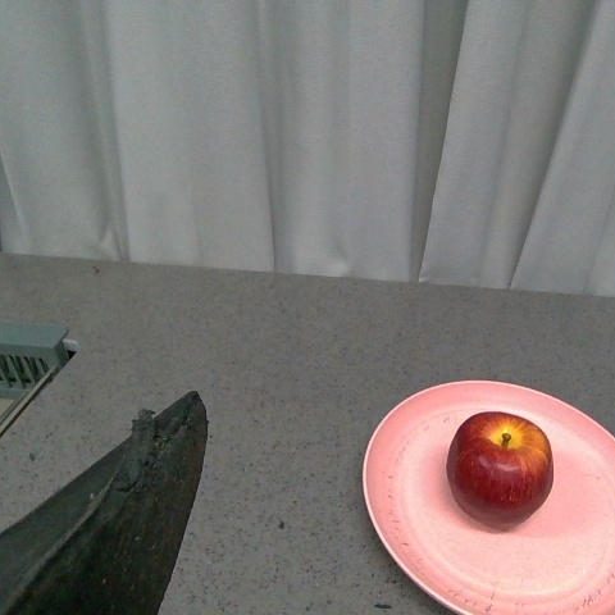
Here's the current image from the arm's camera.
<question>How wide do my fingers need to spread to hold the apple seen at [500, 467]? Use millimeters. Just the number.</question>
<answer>72</answer>
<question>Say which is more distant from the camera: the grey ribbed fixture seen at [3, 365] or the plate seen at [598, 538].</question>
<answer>grey ribbed fixture</answer>
